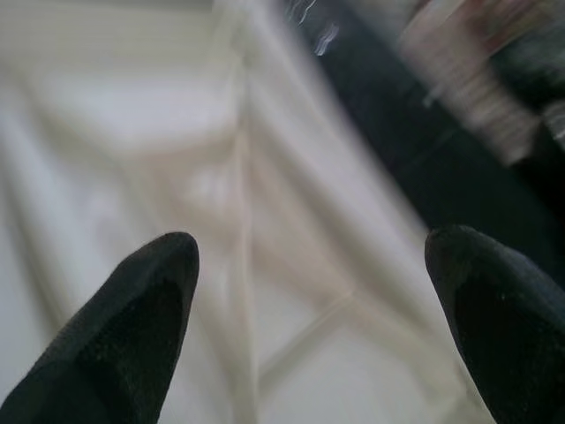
[request] Tell me the distance from the camera to point (345, 268). Use mm.
[reply] 248 millimetres.
[request] Is point (520, 284) or point (183, 253) the nearer one?
[reply] Point (520, 284).
[request] Distance of point (313, 35) from the lens in mm?
[reply] 321 millimetres.
[request] In this picture, how far from the camera is point (207, 101) in mm?
[reply] 254 millimetres.
[request] Depth check: is point (403, 368) in front of point (113, 170) from the camera's point of view? Yes or no?
[reply] No.
[request] How far does point (403, 368) sit from point (345, 268) in mm?
[reply] 82 millimetres.
